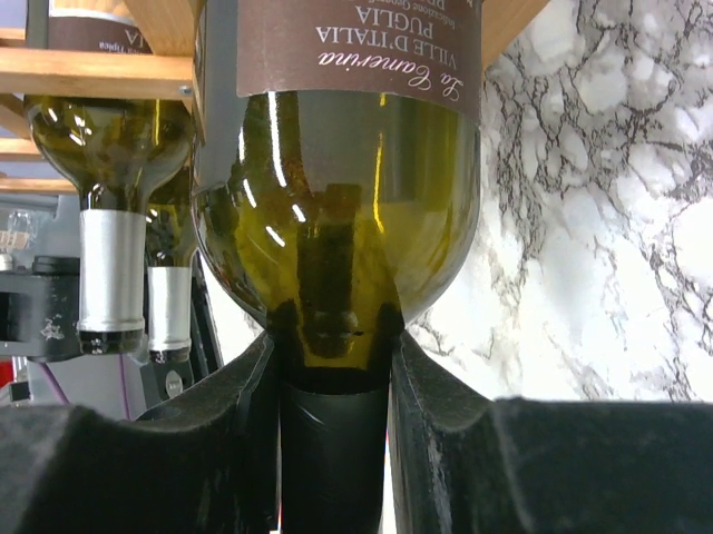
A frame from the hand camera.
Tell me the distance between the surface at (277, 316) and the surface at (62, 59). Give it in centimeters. 14cm.
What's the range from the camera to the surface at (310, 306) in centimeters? 9cm.
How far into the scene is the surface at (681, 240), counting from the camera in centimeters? 20cm.
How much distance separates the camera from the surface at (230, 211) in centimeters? 9cm.
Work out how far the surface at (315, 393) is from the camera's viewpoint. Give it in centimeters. 11cm.
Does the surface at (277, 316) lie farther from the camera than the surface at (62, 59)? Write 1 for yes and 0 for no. 0
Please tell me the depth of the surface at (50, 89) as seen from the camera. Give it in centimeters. 17cm.
